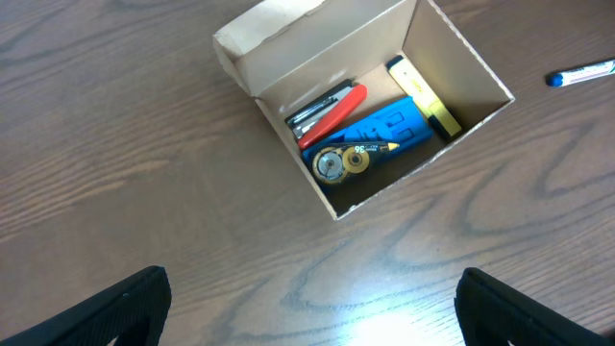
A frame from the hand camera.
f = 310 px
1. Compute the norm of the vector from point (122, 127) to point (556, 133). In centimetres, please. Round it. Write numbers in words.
fifty-four centimetres
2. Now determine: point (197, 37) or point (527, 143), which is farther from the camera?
point (197, 37)
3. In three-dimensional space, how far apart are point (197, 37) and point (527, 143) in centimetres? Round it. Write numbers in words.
forty-four centimetres
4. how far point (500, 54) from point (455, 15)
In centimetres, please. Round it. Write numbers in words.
seven centimetres
